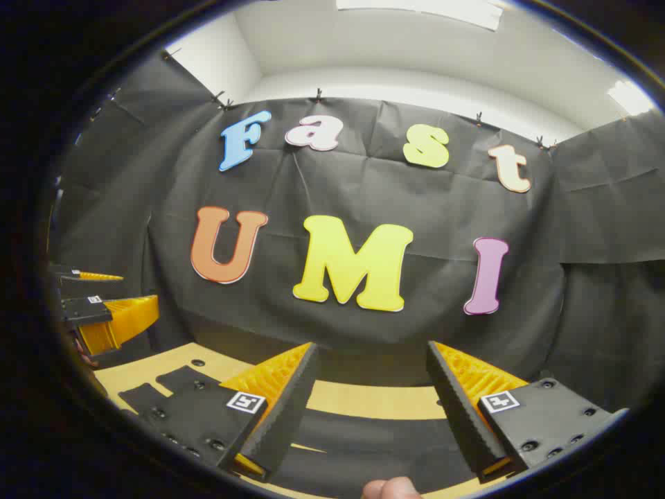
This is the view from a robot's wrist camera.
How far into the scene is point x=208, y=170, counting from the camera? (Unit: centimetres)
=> 74.9
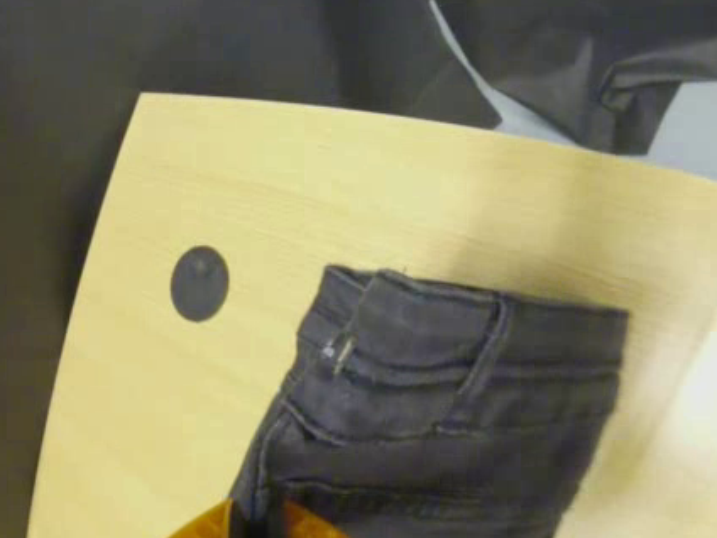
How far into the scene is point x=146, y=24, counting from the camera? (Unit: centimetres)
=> 39.5
